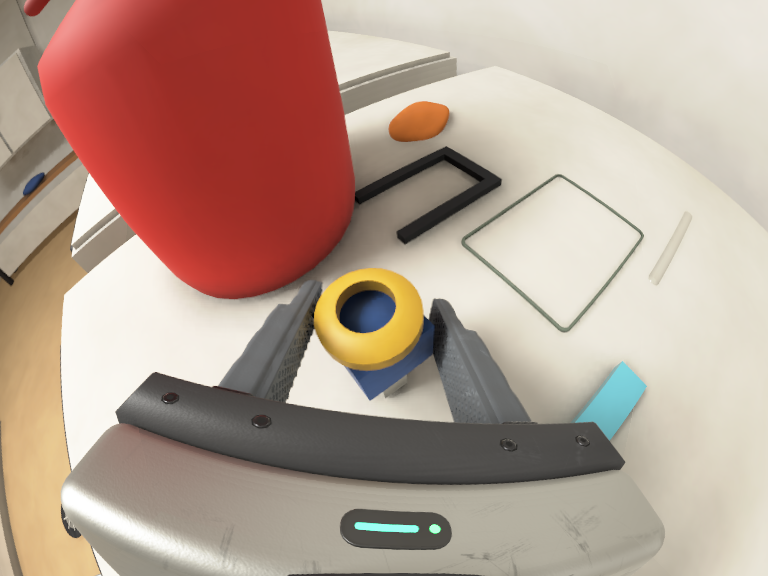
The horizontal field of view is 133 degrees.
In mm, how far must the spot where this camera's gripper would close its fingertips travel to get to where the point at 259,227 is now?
105

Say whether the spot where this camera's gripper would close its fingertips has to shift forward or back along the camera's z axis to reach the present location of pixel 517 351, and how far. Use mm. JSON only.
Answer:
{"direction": "forward", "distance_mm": 28}

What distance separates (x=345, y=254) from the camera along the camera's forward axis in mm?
310

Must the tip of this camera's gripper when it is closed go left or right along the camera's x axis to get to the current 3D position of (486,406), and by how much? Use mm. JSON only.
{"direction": "right", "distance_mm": 40}

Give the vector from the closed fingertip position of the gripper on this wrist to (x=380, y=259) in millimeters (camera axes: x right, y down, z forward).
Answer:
(2, -38, 94)

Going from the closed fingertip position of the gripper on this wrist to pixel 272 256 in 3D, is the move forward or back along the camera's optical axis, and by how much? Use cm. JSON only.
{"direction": "forward", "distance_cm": 4.7}

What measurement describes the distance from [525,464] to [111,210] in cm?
67.5

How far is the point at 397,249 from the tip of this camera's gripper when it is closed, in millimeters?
111

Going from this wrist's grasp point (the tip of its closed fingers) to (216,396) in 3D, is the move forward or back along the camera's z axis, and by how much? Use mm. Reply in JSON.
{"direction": "back", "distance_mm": 138}

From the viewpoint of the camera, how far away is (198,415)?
62mm

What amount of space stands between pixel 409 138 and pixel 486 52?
2.028 ft

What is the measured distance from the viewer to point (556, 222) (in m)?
0.306

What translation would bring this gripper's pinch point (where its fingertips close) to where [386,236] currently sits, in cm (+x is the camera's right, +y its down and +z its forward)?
(0.8, -6.2, 10.9)

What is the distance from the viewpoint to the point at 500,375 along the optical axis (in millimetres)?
123

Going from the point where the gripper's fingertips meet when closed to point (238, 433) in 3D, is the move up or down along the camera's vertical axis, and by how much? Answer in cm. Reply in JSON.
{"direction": "down", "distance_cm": 1.9}

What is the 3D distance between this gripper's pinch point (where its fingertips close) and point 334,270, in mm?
105

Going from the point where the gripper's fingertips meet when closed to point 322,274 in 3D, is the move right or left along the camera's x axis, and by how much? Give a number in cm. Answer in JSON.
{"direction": "left", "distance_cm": 5.1}

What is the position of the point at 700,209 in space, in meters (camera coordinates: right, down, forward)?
(0.439, -0.109, 0.299)

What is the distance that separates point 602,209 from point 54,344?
2906mm

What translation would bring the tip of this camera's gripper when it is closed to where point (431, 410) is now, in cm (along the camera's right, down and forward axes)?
(3.9, 7.4, 1.2)
